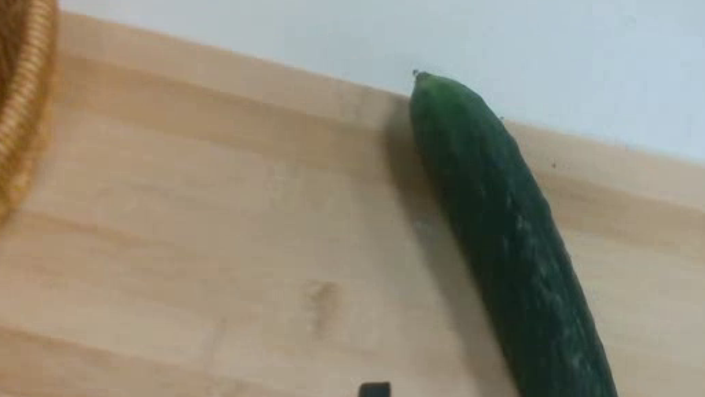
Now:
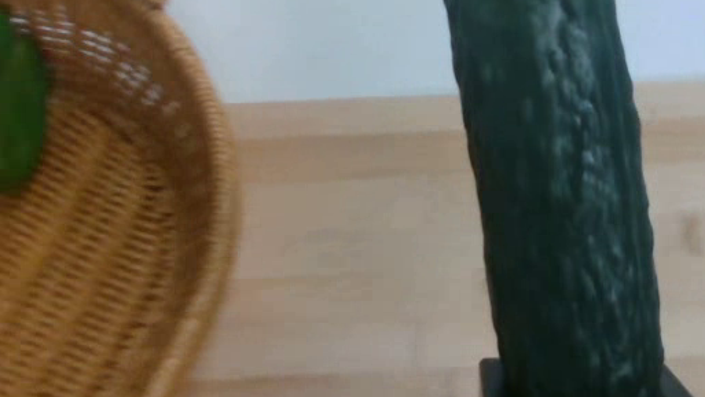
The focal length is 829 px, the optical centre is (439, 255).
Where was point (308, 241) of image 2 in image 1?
[128, 193]
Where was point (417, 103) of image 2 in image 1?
[301, 79]
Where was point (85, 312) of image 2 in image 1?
out of view
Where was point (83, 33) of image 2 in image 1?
out of view
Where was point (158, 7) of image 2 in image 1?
out of view
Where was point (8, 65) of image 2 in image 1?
out of view
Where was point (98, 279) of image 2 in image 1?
out of view
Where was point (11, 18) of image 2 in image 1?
out of view
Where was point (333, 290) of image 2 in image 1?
[137, 257]
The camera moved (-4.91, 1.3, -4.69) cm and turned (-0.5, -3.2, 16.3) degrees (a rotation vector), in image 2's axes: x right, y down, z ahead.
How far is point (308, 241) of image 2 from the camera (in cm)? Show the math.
In image 1: (128, 193)
Lens distortion: small
Without the rotation = (128, 193) rotated by (0.5, 3.2, -16.3) degrees = (173, 269)
Disparity in x = 173 - 308 = -135 px
Pixels from centre = 173 - 439 = -266 px
Depth = (focal length * move right - pixels from centre * move ahead) / disparity = (829 * (-4.91) - (-266) * (-4.69)) / (-135) = (-4070.39 - 1247.54) / (-135) = -5317.93 / (-135) = 39.4 cm
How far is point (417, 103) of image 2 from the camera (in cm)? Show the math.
In image 1: (301, 79)
Lens distortion: small
Without the rotation = (301, 79) rotated by (0.5, 3.2, -16.3) degrees = (303, 112)
Disparity in x = 303 - 417 = -114 px
Pixels from centre = 303 - 439 = -136 px
Depth = (focal length * move right - pixels from centre * move ahead) / disparity = (829 * (-4.91) - (-136) * (-4.69)) / (-114) = (-4070.39 - 637.84) / (-114) = -4708.23 / (-114) = 41.3 cm
